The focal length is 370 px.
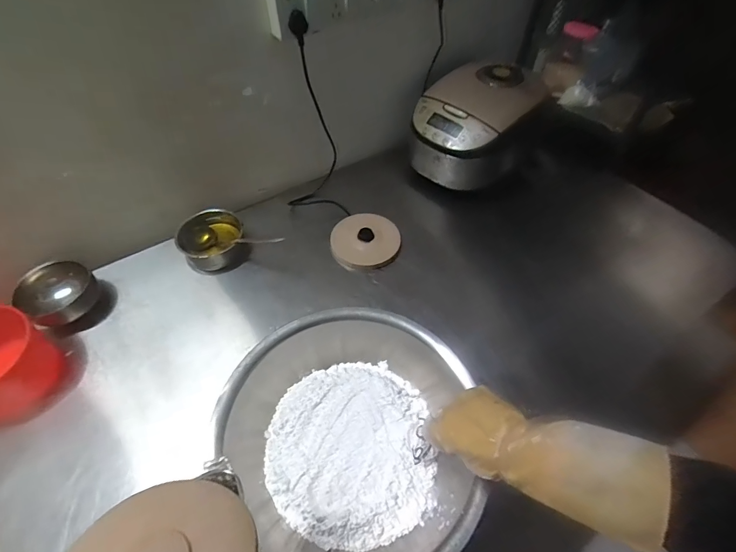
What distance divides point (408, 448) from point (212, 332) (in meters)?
0.42

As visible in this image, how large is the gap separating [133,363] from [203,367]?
135mm

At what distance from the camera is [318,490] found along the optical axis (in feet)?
1.69

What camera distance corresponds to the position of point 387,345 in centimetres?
67.0

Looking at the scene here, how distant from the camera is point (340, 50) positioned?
76.4cm

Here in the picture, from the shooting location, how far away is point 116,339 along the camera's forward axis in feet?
2.31

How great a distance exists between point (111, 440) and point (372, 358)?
1.456 ft

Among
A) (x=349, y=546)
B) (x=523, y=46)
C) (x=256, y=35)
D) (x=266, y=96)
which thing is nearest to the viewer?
(x=349, y=546)

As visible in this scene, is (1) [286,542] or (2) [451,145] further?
(2) [451,145]

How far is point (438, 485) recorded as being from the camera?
0.53m

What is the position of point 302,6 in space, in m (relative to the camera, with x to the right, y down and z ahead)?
(-0.117, -0.484, 0.662)

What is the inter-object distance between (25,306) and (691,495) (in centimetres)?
98.5

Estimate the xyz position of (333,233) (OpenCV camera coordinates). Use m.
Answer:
(-0.078, -0.097, 0.836)

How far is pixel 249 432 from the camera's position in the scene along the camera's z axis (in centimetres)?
61.4

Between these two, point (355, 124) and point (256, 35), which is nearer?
point (256, 35)

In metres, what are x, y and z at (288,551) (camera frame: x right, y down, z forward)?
(-0.104, 0.362, 0.485)

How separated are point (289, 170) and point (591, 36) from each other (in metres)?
0.94

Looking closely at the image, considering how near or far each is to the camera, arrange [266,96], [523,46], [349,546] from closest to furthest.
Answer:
[349,546], [266,96], [523,46]

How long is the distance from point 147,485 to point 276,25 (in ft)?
2.62

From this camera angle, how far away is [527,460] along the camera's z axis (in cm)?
37.5

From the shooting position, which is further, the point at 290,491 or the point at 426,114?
the point at 426,114

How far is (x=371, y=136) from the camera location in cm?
97.2

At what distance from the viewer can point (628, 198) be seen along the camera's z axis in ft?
3.67
